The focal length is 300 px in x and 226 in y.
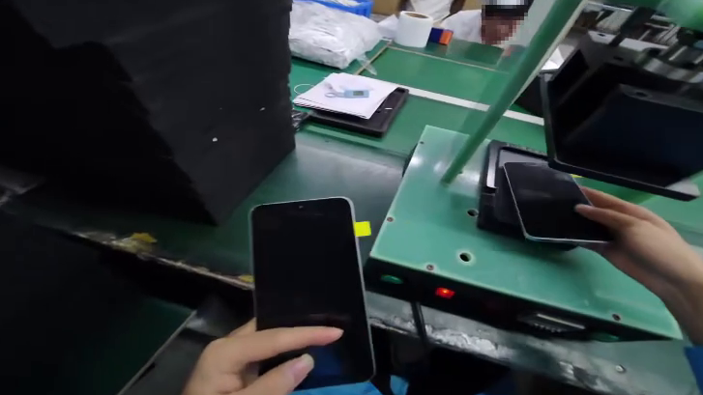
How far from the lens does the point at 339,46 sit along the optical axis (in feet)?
2.312

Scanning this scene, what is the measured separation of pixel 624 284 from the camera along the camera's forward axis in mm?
292

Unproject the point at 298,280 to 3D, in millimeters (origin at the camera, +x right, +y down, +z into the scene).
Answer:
(-37, 77, 234)

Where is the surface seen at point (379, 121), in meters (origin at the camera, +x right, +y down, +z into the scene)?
(0.058, -0.213, 0.605)

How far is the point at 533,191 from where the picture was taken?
33.2 centimetres

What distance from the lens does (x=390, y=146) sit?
1.915ft

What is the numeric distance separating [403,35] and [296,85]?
0.557m

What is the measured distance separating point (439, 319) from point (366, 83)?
64.5cm

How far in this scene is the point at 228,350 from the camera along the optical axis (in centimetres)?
21.6

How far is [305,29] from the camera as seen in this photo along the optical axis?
0.718 meters

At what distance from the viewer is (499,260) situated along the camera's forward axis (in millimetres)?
308

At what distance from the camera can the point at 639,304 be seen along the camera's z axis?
0.284 m

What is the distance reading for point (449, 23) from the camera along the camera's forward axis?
1.196m

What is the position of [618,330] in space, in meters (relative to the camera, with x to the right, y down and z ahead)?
(0.274, 0.179, 0.305)

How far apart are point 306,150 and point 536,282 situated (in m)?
0.436

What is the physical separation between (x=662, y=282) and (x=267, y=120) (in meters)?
0.467
